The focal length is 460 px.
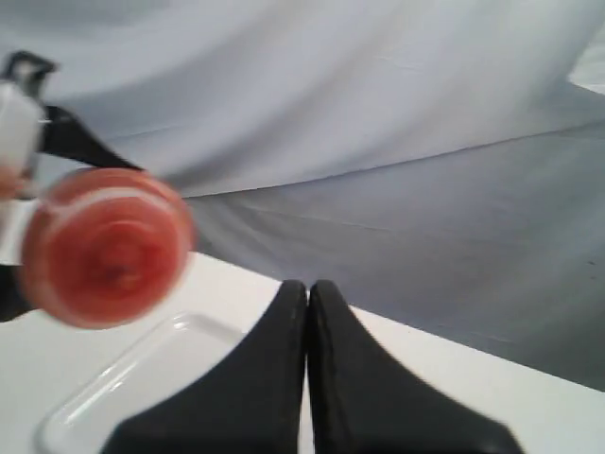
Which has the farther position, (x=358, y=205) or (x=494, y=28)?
(x=358, y=205)

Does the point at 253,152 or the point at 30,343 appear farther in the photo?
the point at 253,152

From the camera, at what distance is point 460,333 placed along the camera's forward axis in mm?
1208

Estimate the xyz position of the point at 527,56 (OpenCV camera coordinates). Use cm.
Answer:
(43.0, -29.0, 89.7)

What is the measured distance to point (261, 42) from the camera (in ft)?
3.35

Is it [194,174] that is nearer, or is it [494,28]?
[494,28]

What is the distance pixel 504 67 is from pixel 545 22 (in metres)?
0.10

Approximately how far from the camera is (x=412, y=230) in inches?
44.78

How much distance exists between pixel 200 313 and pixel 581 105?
2.665 ft

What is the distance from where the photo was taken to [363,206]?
3.794ft

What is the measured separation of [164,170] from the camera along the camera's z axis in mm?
1235

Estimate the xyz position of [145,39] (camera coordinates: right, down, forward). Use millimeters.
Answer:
(-356, -385, 1068)

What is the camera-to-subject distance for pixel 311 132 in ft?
3.63

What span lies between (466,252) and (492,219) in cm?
10.1

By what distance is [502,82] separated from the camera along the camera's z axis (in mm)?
929

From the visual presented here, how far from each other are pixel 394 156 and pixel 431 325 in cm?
47.4

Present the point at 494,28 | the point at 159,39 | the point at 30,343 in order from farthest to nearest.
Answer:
the point at 159,39 > the point at 494,28 > the point at 30,343

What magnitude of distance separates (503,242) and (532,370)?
0.58m

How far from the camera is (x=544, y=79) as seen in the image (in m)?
0.91

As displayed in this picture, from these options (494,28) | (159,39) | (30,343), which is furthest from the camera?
(159,39)

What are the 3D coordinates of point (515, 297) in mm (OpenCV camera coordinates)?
(509, 211, 1117)

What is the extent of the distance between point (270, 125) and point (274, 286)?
573mm

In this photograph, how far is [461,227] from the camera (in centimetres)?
109.3
